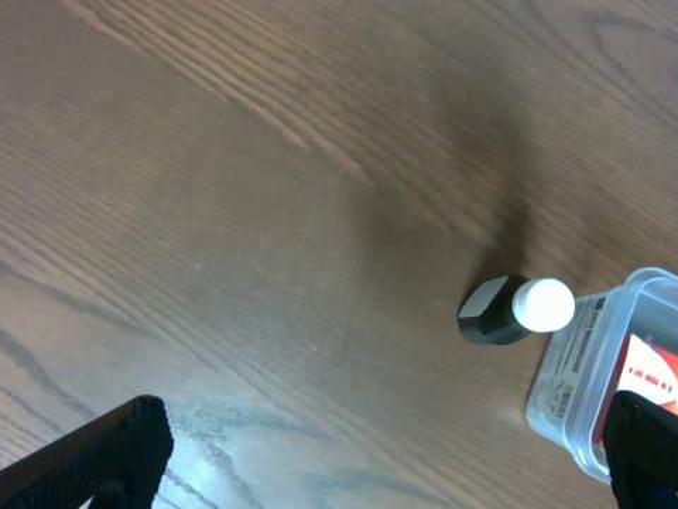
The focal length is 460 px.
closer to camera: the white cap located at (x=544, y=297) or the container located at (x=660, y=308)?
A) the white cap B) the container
A
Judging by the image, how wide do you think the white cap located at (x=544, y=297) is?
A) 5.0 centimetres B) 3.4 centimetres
B
